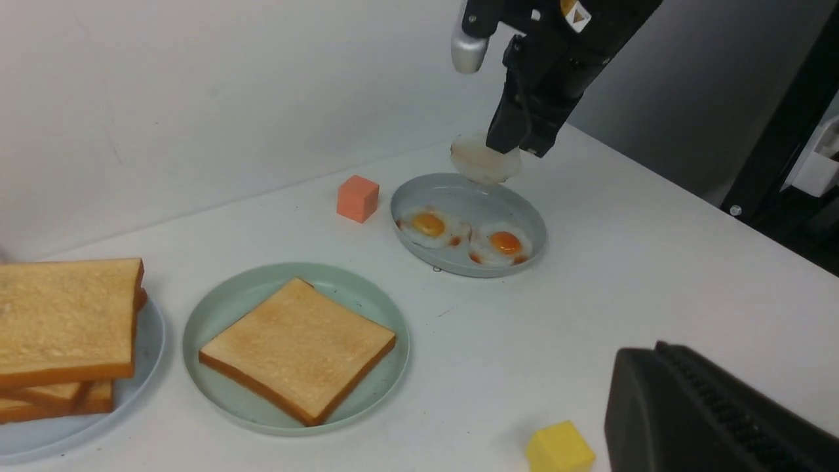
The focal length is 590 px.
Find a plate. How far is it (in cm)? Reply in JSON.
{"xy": [243, 290], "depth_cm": 55.4}
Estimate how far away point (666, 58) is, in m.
1.088
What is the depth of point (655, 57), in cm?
105.7
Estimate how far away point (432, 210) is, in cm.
71.5
